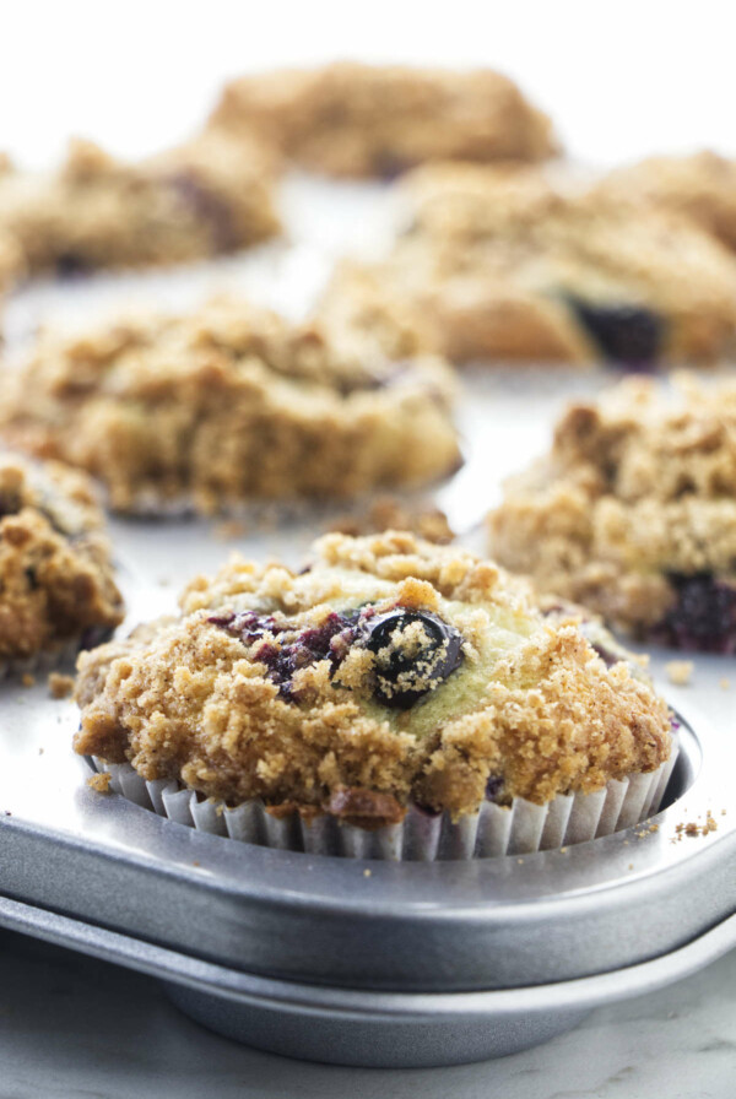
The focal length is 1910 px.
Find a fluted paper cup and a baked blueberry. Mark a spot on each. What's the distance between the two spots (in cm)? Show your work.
Fluted paper cup: at (415, 824), depth ~ 19.9 cm
Baked blueberry: at (411, 655), depth ~ 20.7 cm
Offset in the image plane ~ 1.7 cm
Depth offset = 20.7 - 19.9 = 0.8 cm
Total distance = sqrt(offset in the image plane**2 + depth offset**2) = sqrt(1.7**2 + 0.8**2) = 1.9 cm
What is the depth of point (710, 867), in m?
0.203
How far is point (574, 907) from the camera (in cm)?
19.3
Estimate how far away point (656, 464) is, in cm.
27.1
